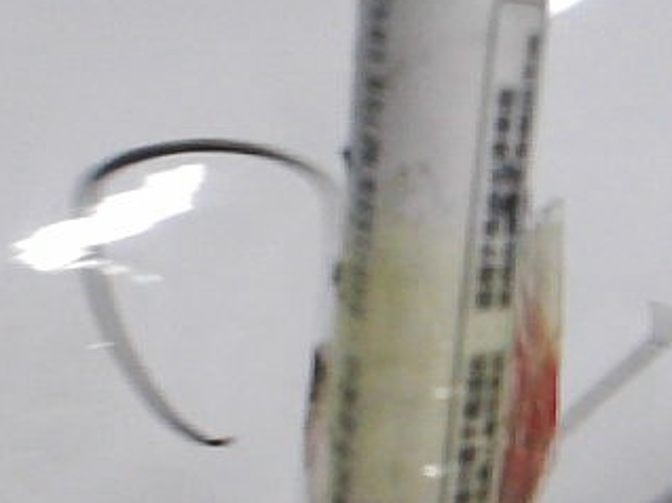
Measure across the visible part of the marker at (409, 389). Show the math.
Physical span ≈ 1.4 cm
Edges: (328, 382), (509, 398)
Apparent span = √((509 - 328)² + (398 - 382)²) = 182 px
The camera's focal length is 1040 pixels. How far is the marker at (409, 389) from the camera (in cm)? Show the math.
Depth = focal length × physical span / apparent span = 1040 × 1.4 / 182 = 8.0 cm
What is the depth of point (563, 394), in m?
0.316
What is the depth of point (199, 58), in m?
0.250
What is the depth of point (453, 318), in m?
0.073
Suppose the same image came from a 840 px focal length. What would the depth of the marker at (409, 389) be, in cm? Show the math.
Depth = focal length × physical span / apparent span = 840 × 1.4 / 182 = 6.5 cm
